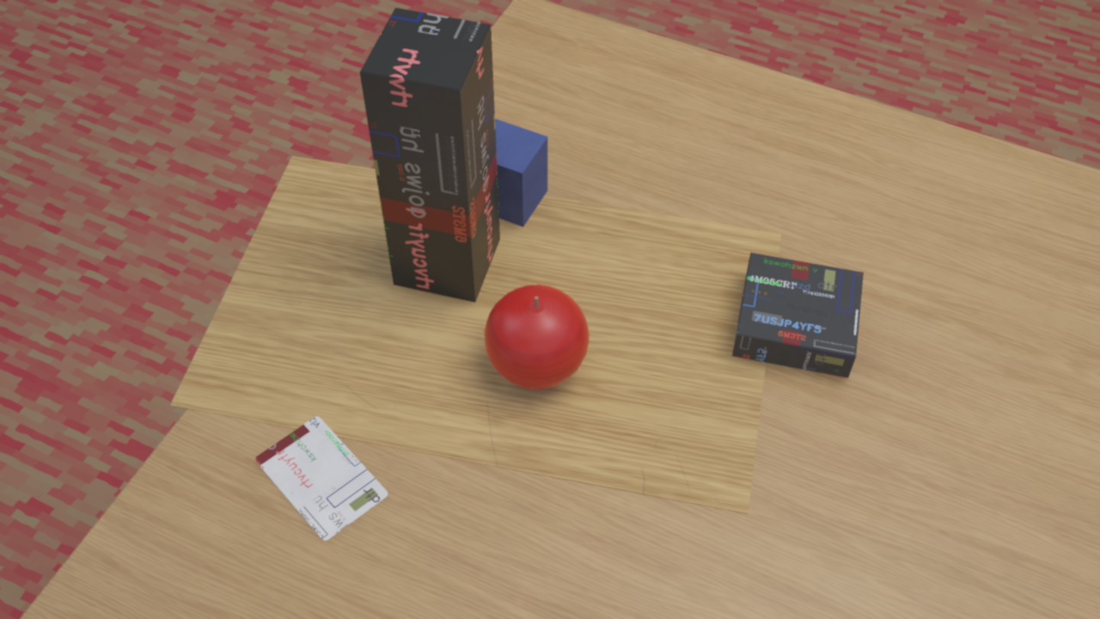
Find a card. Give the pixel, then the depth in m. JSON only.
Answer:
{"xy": [321, 478], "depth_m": 0.807}

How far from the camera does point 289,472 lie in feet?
2.66

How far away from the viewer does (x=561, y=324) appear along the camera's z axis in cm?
81.0

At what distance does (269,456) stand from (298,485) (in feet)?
0.11

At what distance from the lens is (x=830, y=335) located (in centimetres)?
85.0

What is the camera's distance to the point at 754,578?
0.77 metres

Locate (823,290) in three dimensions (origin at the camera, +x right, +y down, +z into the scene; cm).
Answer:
(20.6, -1.5, 87.6)

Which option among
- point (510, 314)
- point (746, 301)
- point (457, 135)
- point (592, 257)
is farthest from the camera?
point (592, 257)

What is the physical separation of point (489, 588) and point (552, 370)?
15.4 centimetres

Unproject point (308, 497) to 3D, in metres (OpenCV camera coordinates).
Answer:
(-0.165, 0.128, 0.798)

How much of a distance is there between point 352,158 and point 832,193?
143.9 cm

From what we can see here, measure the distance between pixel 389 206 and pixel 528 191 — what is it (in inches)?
5.32

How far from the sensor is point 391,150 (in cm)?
79.3

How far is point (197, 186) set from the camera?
2.21 metres

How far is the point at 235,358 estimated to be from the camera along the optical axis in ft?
2.85

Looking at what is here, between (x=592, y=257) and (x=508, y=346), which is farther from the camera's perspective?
(x=592, y=257)

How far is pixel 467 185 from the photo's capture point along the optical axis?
2.624 ft
